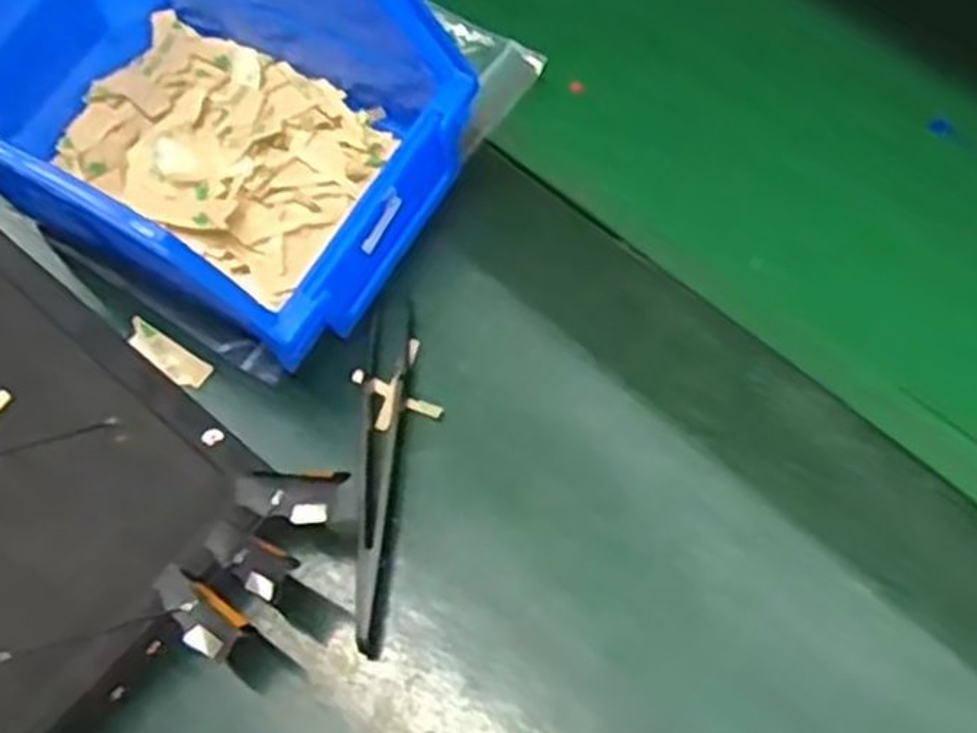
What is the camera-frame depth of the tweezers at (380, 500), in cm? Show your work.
Edges: (401, 297), (358, 651)
Actual size parallel to the image plane ~ 10.5 cm
Size in pixels = sqrt((401 - 358)**2 + (651 - 297)**2) = 357 px
Focal length ~ 1060 px
Depth = focal length * actual size / size in pixels = 1060 * 10.5 / 357 = 31.2 cm
